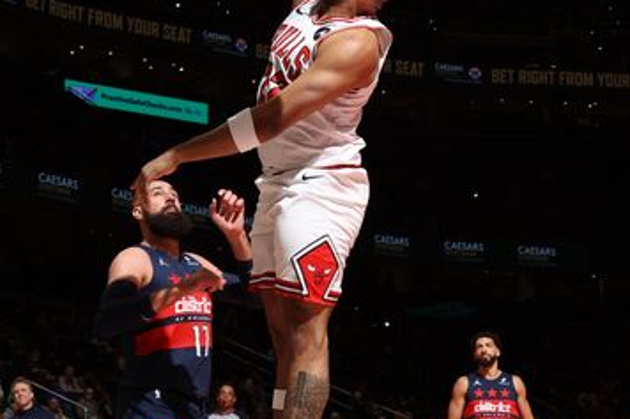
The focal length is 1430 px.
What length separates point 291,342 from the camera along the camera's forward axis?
5.65m

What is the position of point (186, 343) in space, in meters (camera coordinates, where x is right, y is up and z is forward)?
(-0.60, -0.63, 6.67)

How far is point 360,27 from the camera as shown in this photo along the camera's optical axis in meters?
5.68

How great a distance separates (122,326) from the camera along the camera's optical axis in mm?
6129

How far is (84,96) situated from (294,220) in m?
28.9

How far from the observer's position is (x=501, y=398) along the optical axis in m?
12.8

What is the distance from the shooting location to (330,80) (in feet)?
18.0

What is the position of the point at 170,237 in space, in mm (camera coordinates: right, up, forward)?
(-686, -134, 6764)

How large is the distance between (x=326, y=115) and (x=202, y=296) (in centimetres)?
143

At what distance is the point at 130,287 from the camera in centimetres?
630

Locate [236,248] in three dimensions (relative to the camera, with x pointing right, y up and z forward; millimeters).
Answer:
(-337, -166, 6097)

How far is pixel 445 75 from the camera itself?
1513 inches

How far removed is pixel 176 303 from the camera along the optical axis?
21.5ft

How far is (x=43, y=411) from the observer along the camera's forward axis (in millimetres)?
14397

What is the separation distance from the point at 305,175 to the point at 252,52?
30.2 meters
